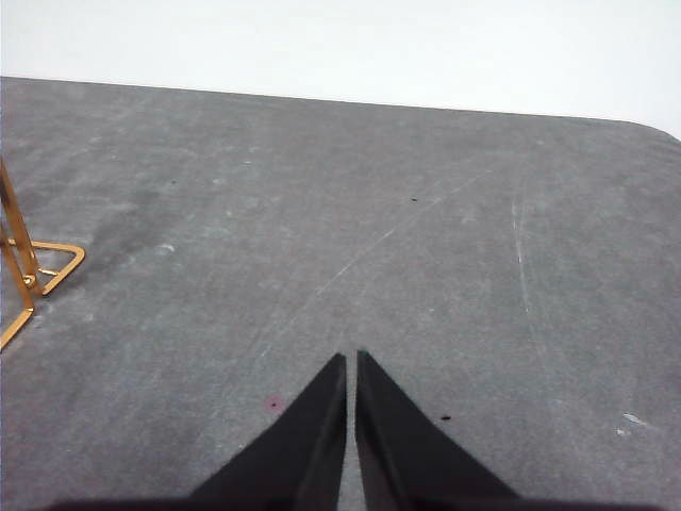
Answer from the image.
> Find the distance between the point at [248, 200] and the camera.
424 millimetres
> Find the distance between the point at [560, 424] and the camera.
251 millimetres
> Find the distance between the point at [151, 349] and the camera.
274 millimetres
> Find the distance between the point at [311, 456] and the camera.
76 millimetres
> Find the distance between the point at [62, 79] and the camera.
667 millimetres
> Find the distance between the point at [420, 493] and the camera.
67 millimetres
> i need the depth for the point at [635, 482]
226 millimetres
